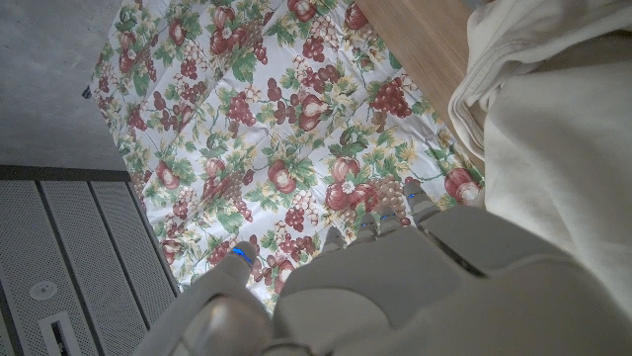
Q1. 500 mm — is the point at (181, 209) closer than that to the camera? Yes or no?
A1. No

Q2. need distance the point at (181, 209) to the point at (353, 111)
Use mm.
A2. 598

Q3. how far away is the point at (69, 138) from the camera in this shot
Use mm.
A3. 1141

